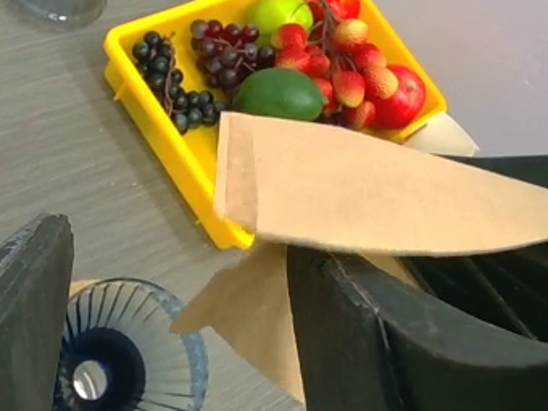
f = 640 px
depth of the point at (207, 68)
Use meters. Number only. 0.674
Report the depth value at the point at (66, 357). Use meters. Number only. 0.376
By what amount is the point at (532, 168) deeper than the point at (384, 215), in meters? Number only. 0.033
which of the point at (245, 97) and the point at (445, 81) does the camera see from farther away point at (445, 81)
Compute the depth of the point at (344, 33) in camera coordinates. Use meters. Number only. 0.683
I'd like to know the distance between the point at (384, 215) and the point at (532, 168). Use meters. Number only. 0.055
